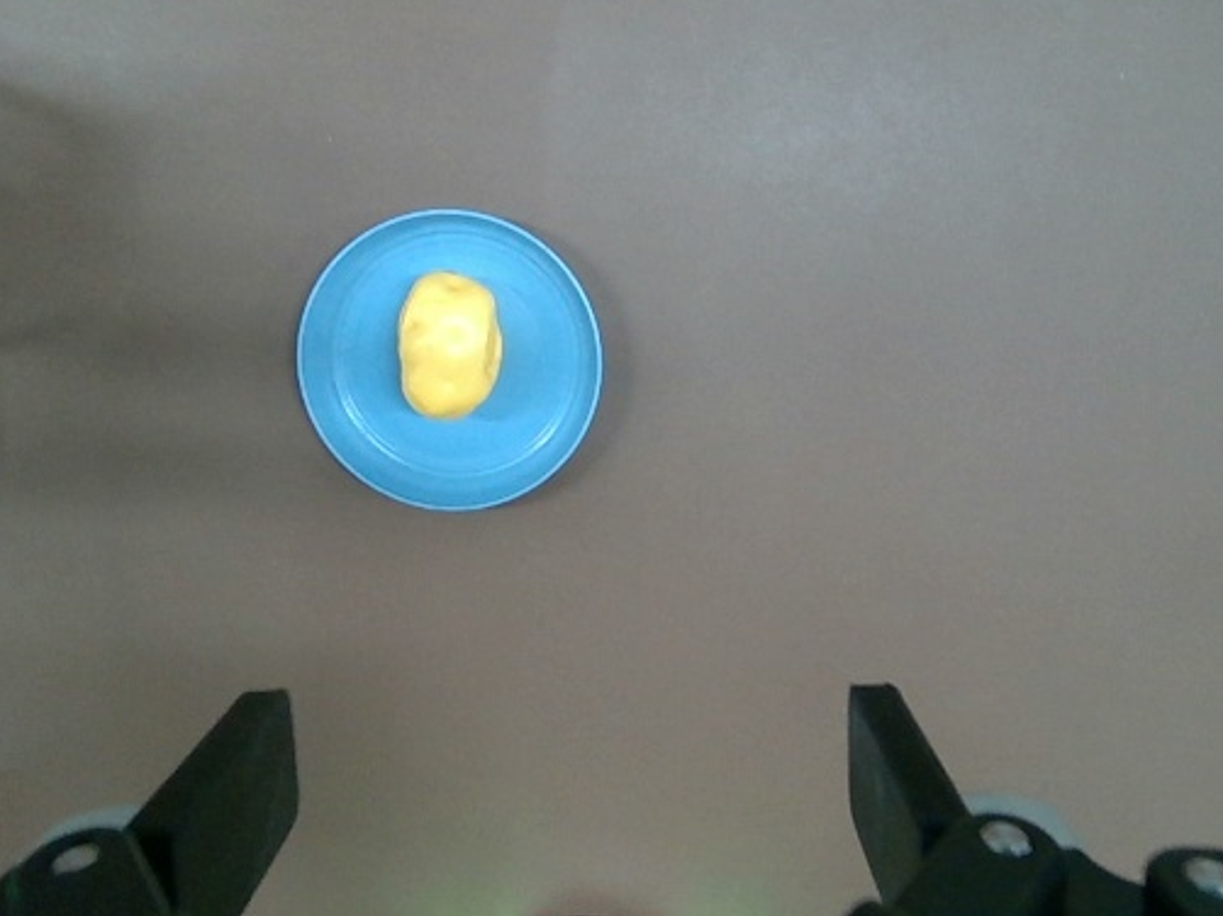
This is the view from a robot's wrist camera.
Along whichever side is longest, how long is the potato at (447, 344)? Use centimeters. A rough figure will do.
9 cm
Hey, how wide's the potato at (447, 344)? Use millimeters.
64 mm
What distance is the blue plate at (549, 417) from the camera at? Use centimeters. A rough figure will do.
63 cm
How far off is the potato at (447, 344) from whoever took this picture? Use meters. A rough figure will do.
0.58 m
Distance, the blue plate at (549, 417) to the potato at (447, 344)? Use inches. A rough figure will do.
4 in
